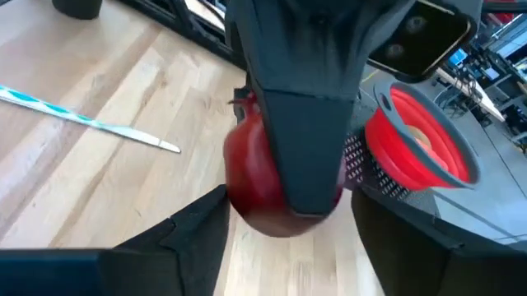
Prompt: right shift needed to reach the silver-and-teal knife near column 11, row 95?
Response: Nope.

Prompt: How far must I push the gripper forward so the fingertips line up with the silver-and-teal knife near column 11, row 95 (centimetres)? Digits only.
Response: 22.3

